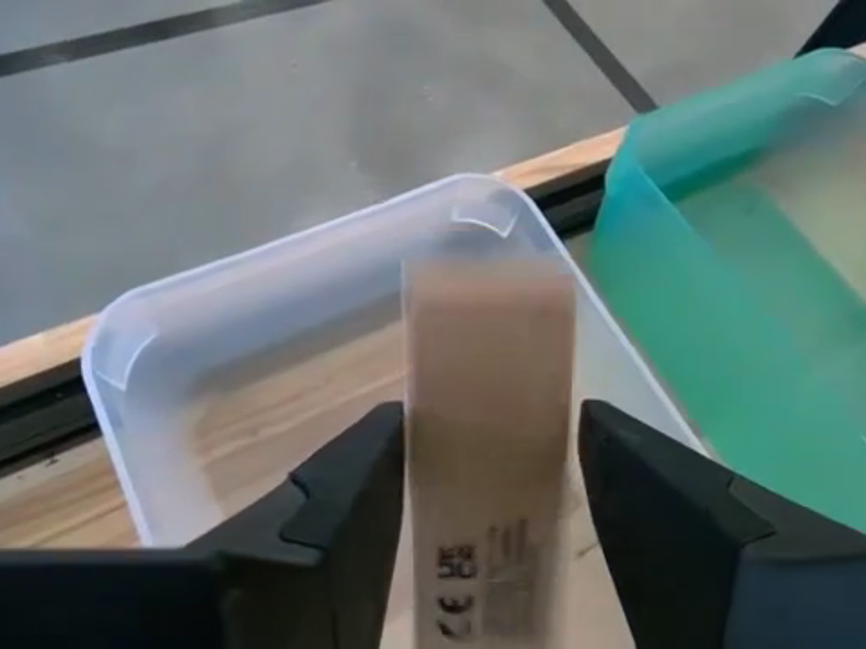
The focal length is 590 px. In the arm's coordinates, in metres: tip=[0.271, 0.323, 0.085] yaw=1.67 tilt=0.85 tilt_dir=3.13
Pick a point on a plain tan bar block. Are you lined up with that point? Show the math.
Plain tan bar block: pixel (486, 397)
Spot straight below the gripper: (500, 431)
Offset right in the image ~ -0.005 m
Offset up in the image ~ 0.001 m
Image right, in the arm's axes = (cos(yaw), sin(yaw)) = (cos(1.67), sin(1.67)) = (-0.099, 0.995)
Image up, in the arm's axes = (-sin(yaw), cos(yaw)) = (-0.995, -0.099)
Move = offset right * image right + offset up * image up = -0.005 * (-0.099, 0.995) + 0.001 * (-0.995, -0.099) = (-0.001, -0.005) m
New position = tip + move = (0.271, 0.323) + (-0.001, -0.005) = (0.270, 0.318) m
Length of the move = sqrt((-0.001)**2 + (-0.005)**2) = 0.005 m
Lined up (within 0.02 m)? 0.005 < 0.02, so yes
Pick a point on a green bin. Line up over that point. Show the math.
Green bin: pixel (803, 271)
Spot straight below the gripper: (500, 431)
Offset right in the image ~ 0.160 m
Offset up in the image ~ 0.109 m
Image right, in the arm's axes = (cos(yaw), sin(yaw)) = (cos(1.67), sin(1.67)) = (-0.099, 0.995)
Image up, in the arm's axes = (-sin(yaw), cos(yaw)) = (-0.995, -0.099)
Move = offset right * image right + offset up * image up = 0.160 * (-0.099, 0.995) + 0.109 * (-0.995, -0.099) = (-0.124, 0.148) m
New position = tip + move = (0.271, 0.323) + (-0.124, 0.148) = (0.147, 0.471) m
Length of the move = sqrt((-0.124)**2 + 0.148**2) = 0.193 m
Lined up before the move (within 0.02 m)? 0.193 >= 0.02, so no
